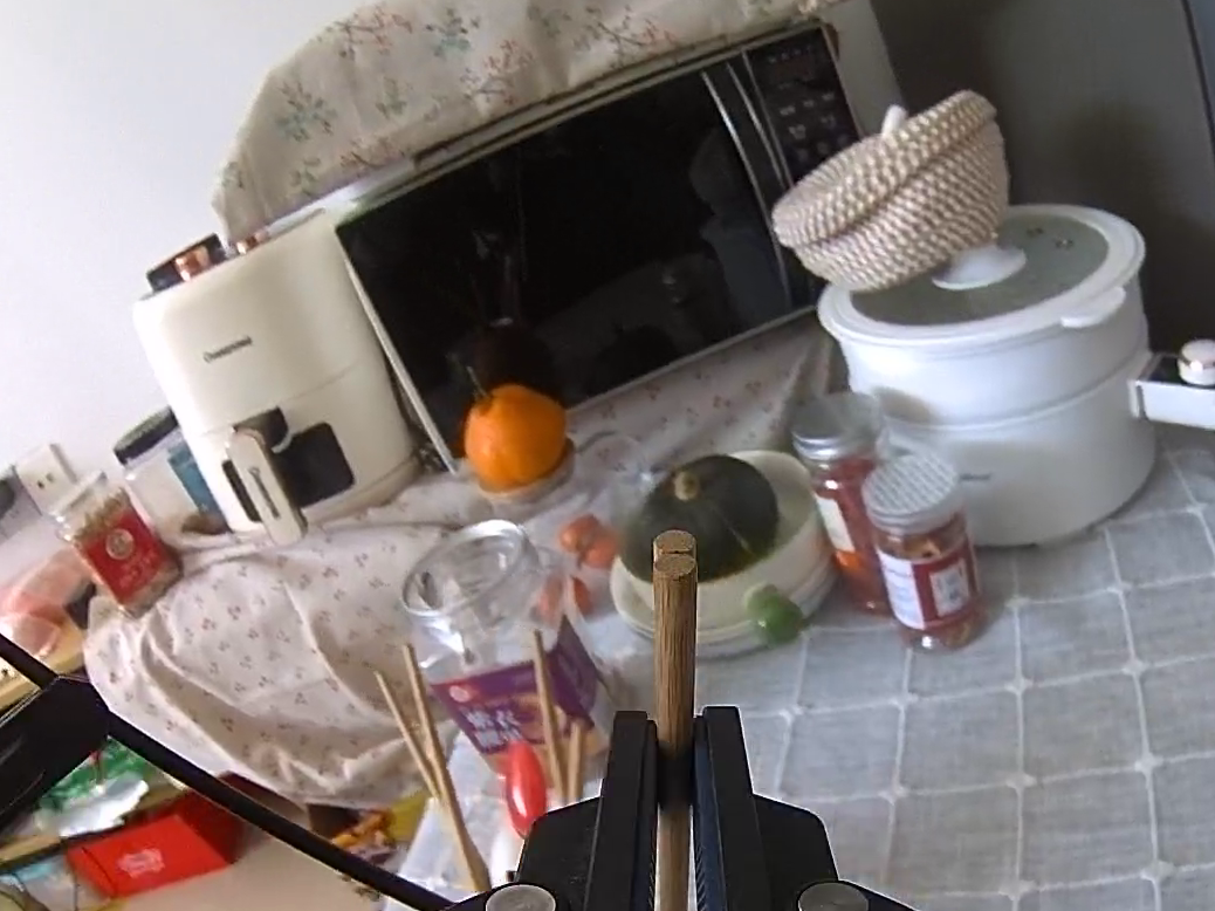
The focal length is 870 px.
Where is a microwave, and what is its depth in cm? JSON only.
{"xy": [575, 252], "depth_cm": 72.1}
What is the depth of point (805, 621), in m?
0.617
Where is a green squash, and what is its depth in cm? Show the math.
Position in the image: (718, 500)
Endpoints: (632, 518), (778, 518)
Size in pixels = 778 − 632 = 146 px
True size ≈ 10.7 cm
Distance = focal length × true size / size in pixels = 870 × 10.7 / 146 = 63.8 cm
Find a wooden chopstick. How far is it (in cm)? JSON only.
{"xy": [679, 563], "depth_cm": 12.7}
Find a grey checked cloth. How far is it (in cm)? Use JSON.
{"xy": [1147, 771], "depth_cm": 40.5}
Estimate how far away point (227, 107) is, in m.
0.874
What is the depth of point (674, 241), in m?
0.735
